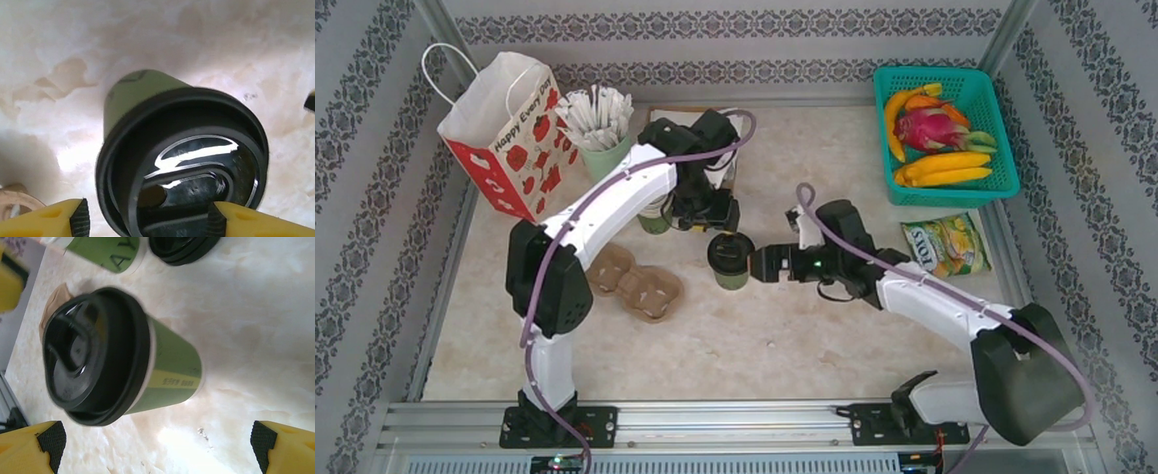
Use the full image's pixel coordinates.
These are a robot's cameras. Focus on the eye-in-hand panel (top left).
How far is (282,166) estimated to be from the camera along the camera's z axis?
0.309 m

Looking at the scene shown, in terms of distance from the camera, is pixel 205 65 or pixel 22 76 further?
pixel 205 65

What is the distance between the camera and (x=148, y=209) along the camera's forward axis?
0.134 m

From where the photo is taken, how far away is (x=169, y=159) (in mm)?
120

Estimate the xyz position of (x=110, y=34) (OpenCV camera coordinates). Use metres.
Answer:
(-0.035, -0.063, 0.211)

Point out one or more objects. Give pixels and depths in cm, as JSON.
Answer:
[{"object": "lid", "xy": [184, 177], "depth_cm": 12.7}]

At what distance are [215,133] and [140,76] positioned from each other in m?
0.105

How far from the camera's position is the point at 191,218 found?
5.40 inches

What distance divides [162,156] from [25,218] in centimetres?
5.7

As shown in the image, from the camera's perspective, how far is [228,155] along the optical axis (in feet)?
0.422

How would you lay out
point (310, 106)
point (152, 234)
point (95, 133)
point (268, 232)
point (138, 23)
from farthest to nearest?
point (95, 133) → point (138, 23) → point (310, 106) → point (152, 234) → point (268, 232)

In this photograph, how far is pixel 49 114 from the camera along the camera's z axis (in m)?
0.222

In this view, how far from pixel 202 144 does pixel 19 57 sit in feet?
0.499

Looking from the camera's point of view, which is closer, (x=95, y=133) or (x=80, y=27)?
(x=80, y=27)

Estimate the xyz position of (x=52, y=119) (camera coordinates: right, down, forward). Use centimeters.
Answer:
(-8.3, 0.1, 22.5)

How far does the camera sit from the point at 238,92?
259 mm

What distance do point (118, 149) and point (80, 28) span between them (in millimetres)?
117

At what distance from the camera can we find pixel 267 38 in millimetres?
246
